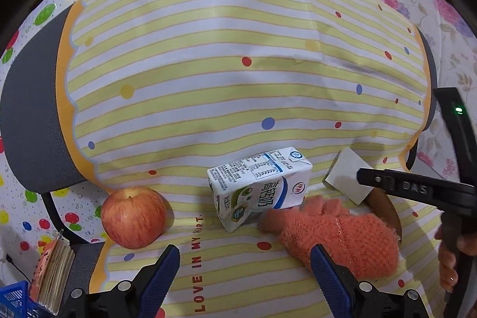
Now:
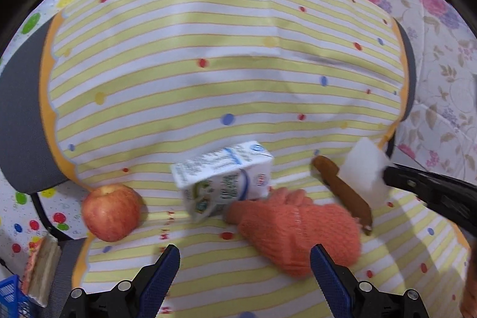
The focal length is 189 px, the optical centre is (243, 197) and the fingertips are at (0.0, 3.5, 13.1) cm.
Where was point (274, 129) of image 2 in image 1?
[312, 136]
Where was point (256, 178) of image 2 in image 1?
[295, 186]
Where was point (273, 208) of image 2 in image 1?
[313, 218]
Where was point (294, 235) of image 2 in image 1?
[336, 246]
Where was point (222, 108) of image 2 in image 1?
[263, 112]
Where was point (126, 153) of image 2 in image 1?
[154, 154]
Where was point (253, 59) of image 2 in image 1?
[295, 62]
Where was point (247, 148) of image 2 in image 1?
[287, 154]
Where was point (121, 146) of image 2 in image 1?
[149, 146]
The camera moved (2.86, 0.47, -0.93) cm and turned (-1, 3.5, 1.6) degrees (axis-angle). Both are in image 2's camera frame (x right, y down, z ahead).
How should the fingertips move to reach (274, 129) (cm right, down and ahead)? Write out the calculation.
In image 1: (312, 136)
Lens distortion: too large to triangulate
Depth ≈ 22.0 cm
Right of the camera ≈ 3.8 cm
Down from the camera ≈ -8.4 cm
Offset = (right, down, depth) - fingertips = (3.8, -8.4, 22.0) - (0.0, 3.5, 13.1) = (3.8, -11.9, 8.9) cm
Between the fingers? no
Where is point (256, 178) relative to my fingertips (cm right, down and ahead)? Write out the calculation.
In image 1: (295, 186)
Lens distortion: small
With the camera's turn undone = (295, 186) rotated by (1, -3.5, -1.6) degrees = (282, 182)
Shift in x = 282 - 256 = 26 px
Pixels from centre = 282 - 243 = 39 px
Depth = (focal length * move right - pixels from centre * move ahead) / shift = (189 * 2.86 - 39 * (-0.93)) / 26 = (540.54 - (-36.27)) / 26 = 576.81 / 26 = 22.2 cm
Right of the camera = (x - centre x) * depth / focal length = (256 - 243) * 22.2 / 189 = 1.5 cm
Down from the camera = (y - centre y) * depth / focal length = (178 - 197) * 22.2 / 189 = -2.2 cm
Offset = (right, down, depth) - fingertips = (1.5, -2.2, 22.2) - (0.0, 3.5, 13.1) = (1.5, -5.7, 9.1) cm
Between the fingers? no
